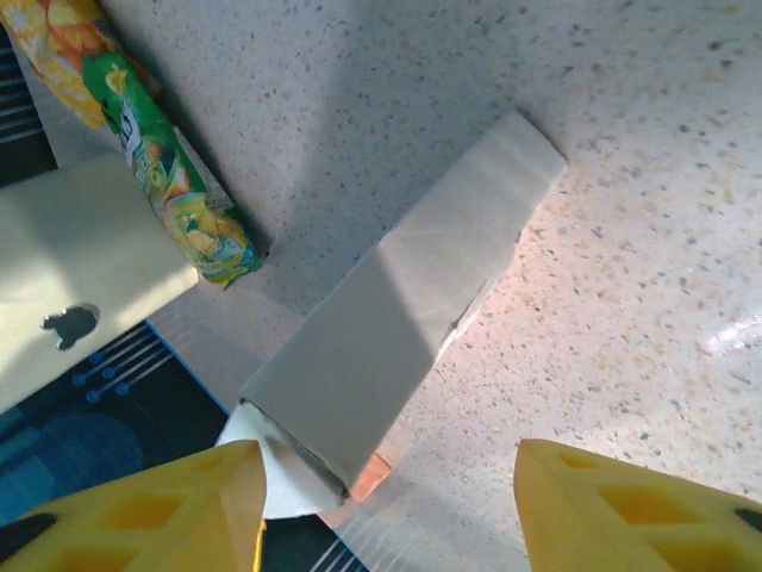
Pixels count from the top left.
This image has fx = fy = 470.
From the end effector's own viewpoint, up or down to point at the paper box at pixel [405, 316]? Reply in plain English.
The answer is up.
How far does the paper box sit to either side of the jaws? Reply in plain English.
0.4 centimeters right.
